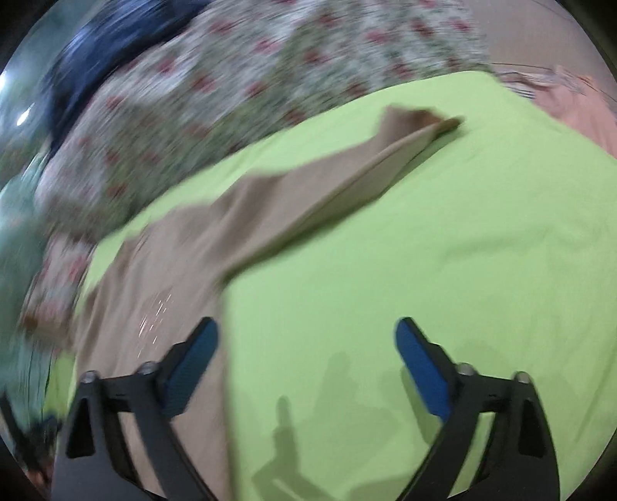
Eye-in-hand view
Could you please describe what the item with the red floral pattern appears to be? It appears to be a piece of fabric with a floral print.
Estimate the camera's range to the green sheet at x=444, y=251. It's roughly 184 mm from the lens.
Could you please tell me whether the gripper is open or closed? The gripper is open.
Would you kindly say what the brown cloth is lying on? The brown cloth is lying on a green sheet.
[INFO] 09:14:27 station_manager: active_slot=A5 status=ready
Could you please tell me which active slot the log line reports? The log line reports the active slot as A5.
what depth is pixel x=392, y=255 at Somewhere near 206 mm.
